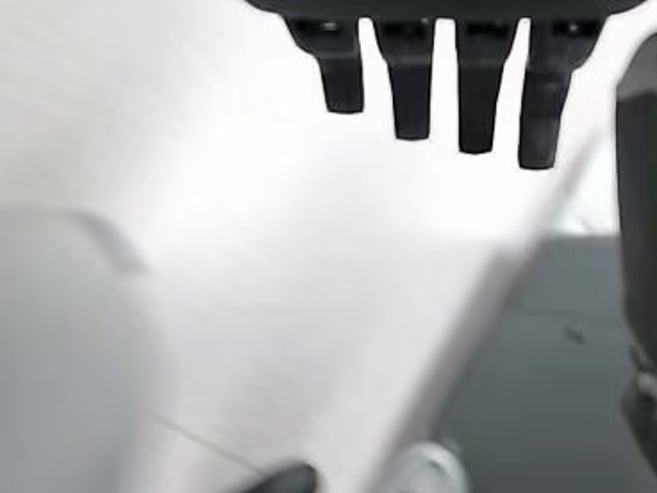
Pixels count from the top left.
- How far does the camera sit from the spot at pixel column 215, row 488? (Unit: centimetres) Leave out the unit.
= 54.5
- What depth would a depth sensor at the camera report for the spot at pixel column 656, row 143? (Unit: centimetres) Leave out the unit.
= 6.0
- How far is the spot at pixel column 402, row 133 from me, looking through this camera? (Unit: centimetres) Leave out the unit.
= 13.7
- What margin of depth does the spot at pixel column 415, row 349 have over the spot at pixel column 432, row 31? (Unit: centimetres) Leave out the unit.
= 52.9
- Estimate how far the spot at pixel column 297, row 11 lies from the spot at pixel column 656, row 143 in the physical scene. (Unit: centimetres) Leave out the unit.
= 5.3
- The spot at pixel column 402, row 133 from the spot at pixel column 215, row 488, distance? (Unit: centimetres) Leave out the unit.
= 48.9
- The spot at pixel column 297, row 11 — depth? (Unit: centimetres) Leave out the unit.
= 7.9
